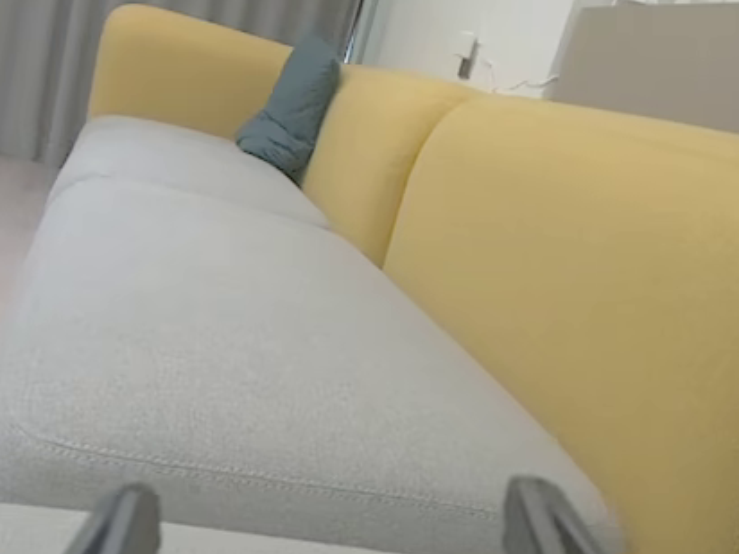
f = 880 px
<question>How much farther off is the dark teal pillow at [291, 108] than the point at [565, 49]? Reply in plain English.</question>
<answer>In this image, the dark teal pillow at [291, 108] is behind the point at [565, 49] by roughly 1.8 feet.</answer>
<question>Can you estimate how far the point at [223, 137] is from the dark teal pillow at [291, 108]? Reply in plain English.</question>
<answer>From the dark teal pillow at [291, 108] to the point at [223, 137] it is 1.3 feet.</answer>
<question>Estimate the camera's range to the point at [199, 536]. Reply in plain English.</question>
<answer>Looking through the camera, the point at [199, 536] is about 1.5 feet away.</answer>
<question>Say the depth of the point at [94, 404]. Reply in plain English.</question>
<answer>The camera sees the point at [94, 404] at a depth of 2.1 feet.</answer>
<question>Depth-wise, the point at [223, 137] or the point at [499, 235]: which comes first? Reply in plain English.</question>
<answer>In the depth comparison of the point at [223, 137] and the point at [499, 235], the closer one is the point at [499, 235].</answer>
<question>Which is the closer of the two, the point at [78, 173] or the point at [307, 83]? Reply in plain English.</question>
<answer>For the point at [78, 173] versus the point at [307, 83], closer to the camera is the point at [78, 173].</answer>
